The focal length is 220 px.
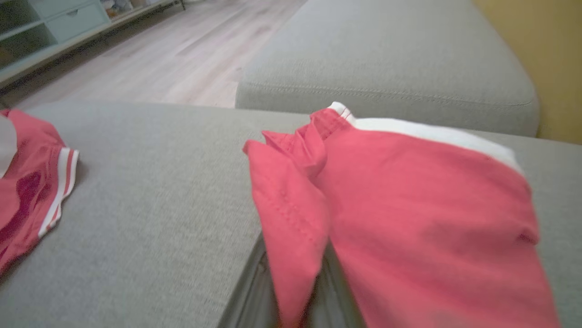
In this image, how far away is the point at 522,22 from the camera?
44.0 centimetres

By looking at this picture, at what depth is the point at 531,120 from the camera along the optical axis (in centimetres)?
33.7

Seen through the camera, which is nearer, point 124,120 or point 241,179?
point 241,179

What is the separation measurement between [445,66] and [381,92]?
0.114 metres

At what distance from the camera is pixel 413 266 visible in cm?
11.4

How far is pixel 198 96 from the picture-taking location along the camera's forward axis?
1.096m

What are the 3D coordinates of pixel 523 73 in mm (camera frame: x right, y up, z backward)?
(404, 190, -368)

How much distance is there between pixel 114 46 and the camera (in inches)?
69.63

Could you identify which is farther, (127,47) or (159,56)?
(127,47)

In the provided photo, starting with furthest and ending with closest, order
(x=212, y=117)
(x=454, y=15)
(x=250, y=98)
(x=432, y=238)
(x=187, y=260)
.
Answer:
(x=454, y=15) > (x=250, y=98) > (x=212, y=117) > (x=187, y=260) > (x=432, y=238)

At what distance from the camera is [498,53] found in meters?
0.398

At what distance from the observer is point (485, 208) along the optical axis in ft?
0.431

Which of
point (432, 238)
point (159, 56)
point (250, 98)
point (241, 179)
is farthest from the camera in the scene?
point (159, 56)

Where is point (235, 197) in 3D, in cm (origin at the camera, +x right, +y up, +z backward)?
(-4.7, -1.3, -19.1)

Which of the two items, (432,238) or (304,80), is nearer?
(432,238)

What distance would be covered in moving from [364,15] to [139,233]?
2.026ft

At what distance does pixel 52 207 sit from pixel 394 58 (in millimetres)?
504

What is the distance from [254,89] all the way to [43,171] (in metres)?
0.331

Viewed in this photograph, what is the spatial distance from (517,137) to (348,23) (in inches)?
16.05

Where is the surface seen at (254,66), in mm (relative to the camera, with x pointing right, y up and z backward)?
(-75, 235, -454)

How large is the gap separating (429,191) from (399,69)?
0.317 meters

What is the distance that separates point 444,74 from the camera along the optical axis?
13.97 inches

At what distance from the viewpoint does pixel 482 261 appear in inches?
4.70
